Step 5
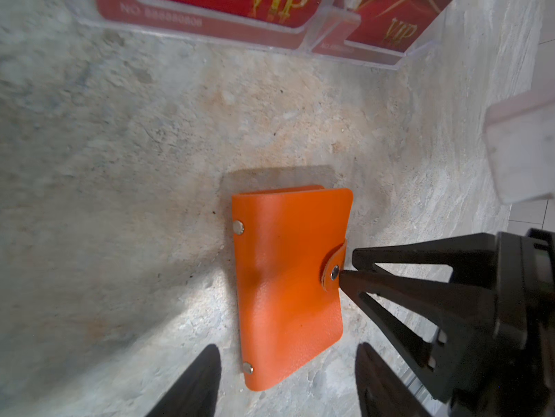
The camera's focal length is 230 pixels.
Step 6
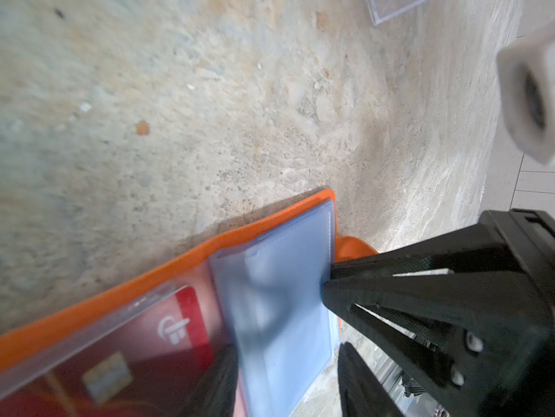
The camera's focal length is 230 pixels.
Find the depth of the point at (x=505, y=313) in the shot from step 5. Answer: 8.7 cm
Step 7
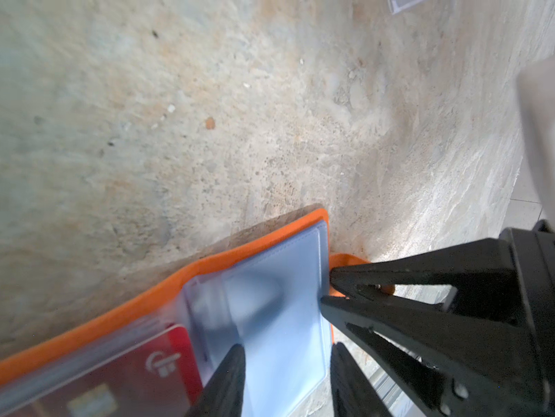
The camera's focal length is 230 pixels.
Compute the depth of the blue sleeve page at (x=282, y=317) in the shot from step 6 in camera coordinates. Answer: 10.4 cm
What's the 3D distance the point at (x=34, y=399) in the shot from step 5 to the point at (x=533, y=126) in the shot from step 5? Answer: 18.6 cm
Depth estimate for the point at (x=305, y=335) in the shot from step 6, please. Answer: 11.8 cm
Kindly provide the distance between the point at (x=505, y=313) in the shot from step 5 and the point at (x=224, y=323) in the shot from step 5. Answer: 12.8 cm
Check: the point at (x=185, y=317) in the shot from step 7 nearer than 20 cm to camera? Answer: yes
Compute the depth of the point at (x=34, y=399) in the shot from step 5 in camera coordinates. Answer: 8.5 cm
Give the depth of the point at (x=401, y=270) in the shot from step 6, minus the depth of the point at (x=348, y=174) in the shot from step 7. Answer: -2.1 cm
